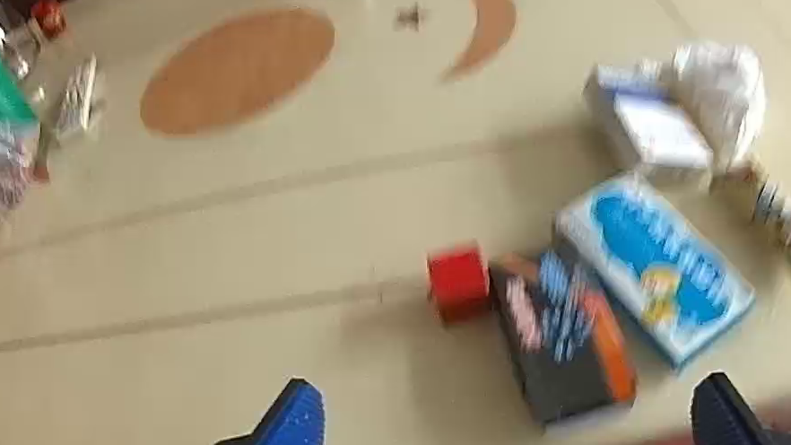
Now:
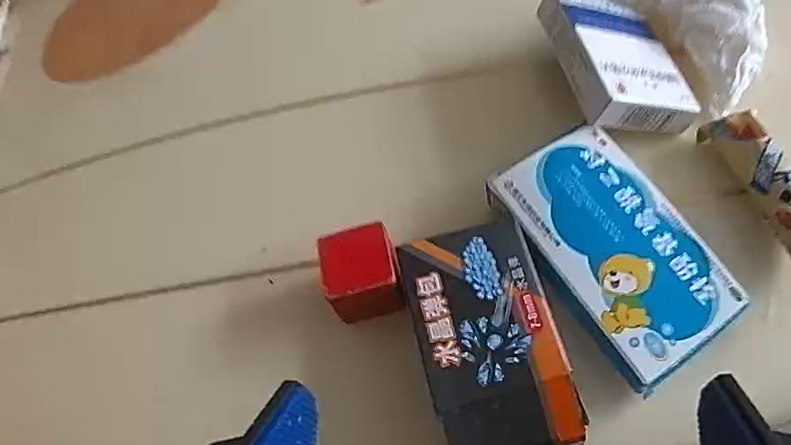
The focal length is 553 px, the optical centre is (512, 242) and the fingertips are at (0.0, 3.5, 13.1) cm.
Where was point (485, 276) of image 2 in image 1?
[557, 283]
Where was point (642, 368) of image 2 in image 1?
[675, 349]
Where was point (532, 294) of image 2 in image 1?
[592, 295]
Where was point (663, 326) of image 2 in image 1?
[689, 318]
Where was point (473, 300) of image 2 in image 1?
[547, 303]
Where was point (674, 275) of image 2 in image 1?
[697, 281]
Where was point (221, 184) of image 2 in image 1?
[330, 221]
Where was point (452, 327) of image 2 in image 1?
[535, 321]
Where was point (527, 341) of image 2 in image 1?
[589, 330]
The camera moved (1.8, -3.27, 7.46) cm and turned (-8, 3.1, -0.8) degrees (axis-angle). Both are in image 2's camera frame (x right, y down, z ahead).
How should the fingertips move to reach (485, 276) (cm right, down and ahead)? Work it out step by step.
Same point in image 1: (557, 283)
Lens distortion: small
Without the rotation = (557, 283) rotated by (8, -3.1, 0.8) degrees = (527, 206)
Disparity in y = 206 − 276 = -70 px
Pixels from centre = 206 − 242 = -36 px
Depth = (focal length × move down − pixels from centre × move ahead) ÷ disparity = (553 × (-3.27) − (-36) × 7.46) ÷ (-70) = (-1808.31 − (-268.56)) ÷ (-70) = -1539.75 ÷ (-70) = 22.0 cm
Right of the camera = (x − centre x) × depth ÷ focal length = (485 − 512) × 22.0 ÷ 553 = -1.1 cm
Down from the camera = (y − centre y) × depth ÷ focal length = (276 − 242) × 22.0 ÷ 553 = 1.4 cm
Offset = (right, down, depth) − fingertips = (-1.1, 1.4, 22.0) − (0.0, 3.5, 13.1) = (-1.1, -2.1, 8.9) cm
Between the fingers? no
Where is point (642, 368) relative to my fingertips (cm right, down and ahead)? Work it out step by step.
Same point in image 1: (675, 349)
Lens distortion: small
Without the rotation = (675, 349) rotated by (8, -3.1, 0.8) degrees = (640, 272)
Disparity in y = 272 − 368 = -96 px
Pixels from centre = 272 − 242 = 30 px
Depth = (focal length × move down − pixels from centre × move ahead) ÷ disparity = (553 × (-3.27) − 30 × 7.46) ÷ (-96) = (-1808.31 − 223.8) ÷ (-96) = -2032.11 ÷ (-96) = 21.2 cm
Right of the camera ≈ 5.2 cm
Down from the camera ≈ 5.0 cm
Offset = (right, down, depth) − fingertips = (5.2, 5.0, 21.2) − (0.0, 3.5, 13.1) = (5.2, 1.5, 8.1) cm
Between the fingers? no
